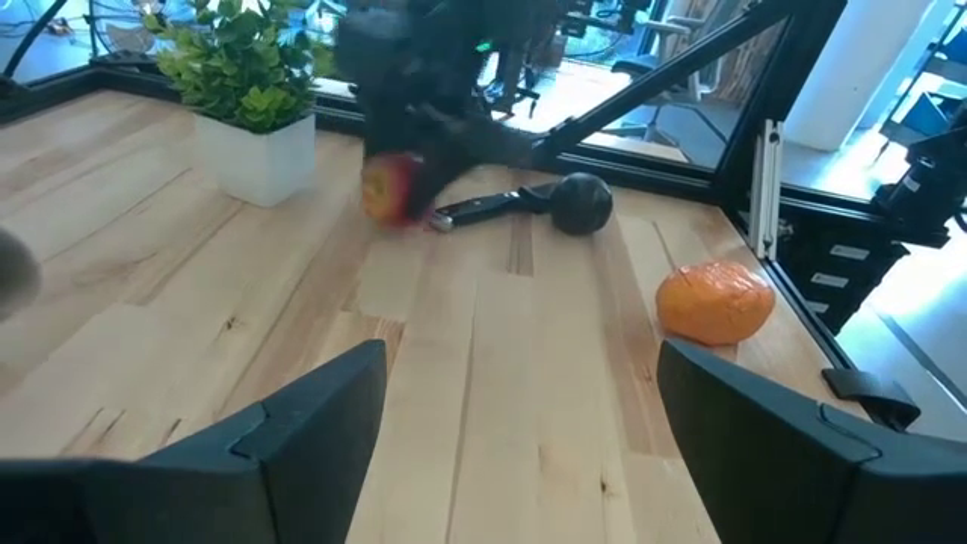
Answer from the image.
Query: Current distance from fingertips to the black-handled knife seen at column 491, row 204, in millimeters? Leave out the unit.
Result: 357
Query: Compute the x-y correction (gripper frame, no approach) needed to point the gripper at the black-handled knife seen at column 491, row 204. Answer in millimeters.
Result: 7 to the left, then 37 down
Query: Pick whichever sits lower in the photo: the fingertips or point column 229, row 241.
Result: the fingertips
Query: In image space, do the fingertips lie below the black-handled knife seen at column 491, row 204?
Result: yes
